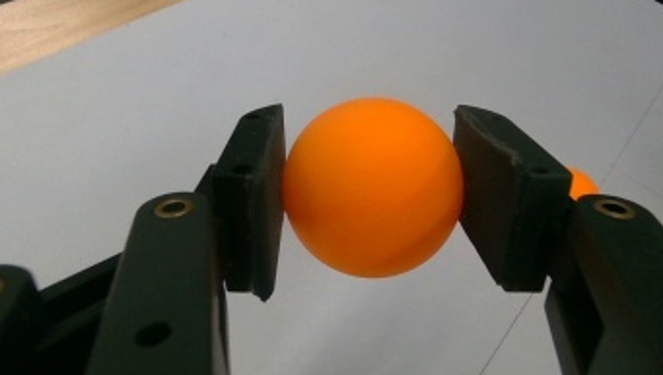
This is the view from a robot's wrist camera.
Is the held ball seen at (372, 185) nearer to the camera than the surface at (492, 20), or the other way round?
The held ball seen at (372, 185).
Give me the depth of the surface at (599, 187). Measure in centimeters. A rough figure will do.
Roughly 25cm.
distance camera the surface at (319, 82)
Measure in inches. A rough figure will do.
Roughly 11in from the viewpoint.
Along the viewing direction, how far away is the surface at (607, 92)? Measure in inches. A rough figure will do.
Maybe 12in.
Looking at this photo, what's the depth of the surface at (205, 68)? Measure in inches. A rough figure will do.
Roughly 11in from the viewpoint.
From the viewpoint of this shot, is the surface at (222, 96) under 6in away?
no
